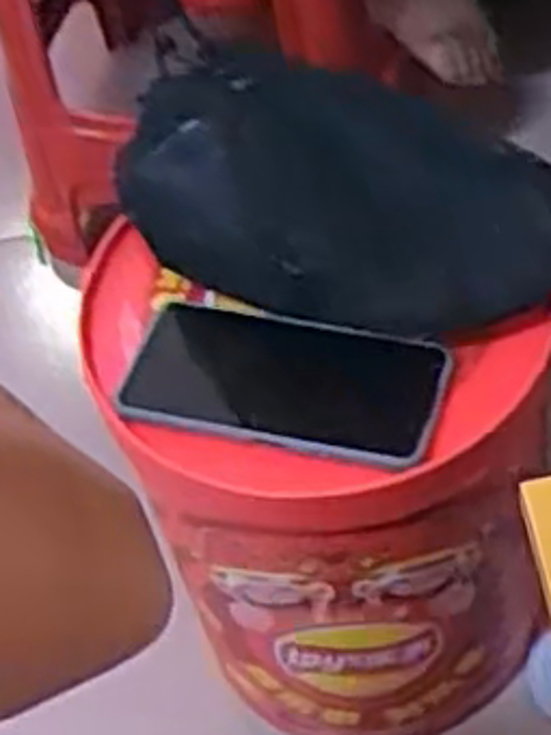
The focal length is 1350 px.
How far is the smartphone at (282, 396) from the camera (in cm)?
71.3
